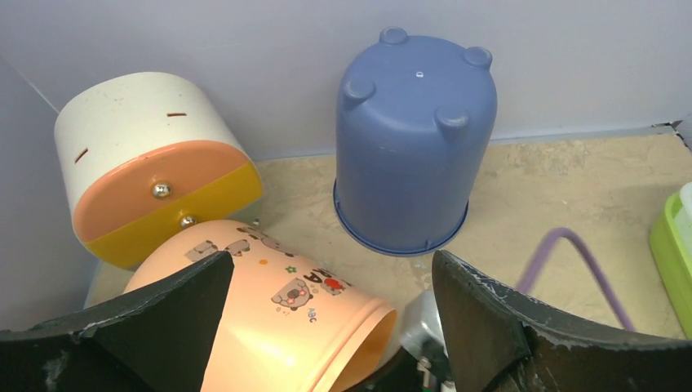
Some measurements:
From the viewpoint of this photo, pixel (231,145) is 448 mm away.
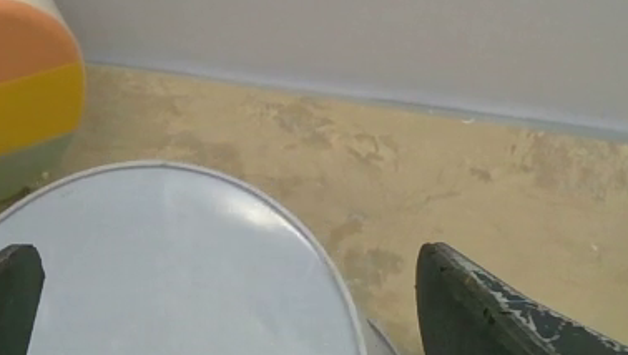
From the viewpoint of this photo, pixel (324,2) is 678 mm away.
